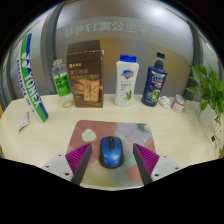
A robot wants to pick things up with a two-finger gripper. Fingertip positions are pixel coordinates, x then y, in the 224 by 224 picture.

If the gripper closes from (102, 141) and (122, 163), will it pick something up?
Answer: No

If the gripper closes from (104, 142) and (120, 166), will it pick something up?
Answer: No

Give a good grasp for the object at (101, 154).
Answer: [[95, 152], [127, 151]]

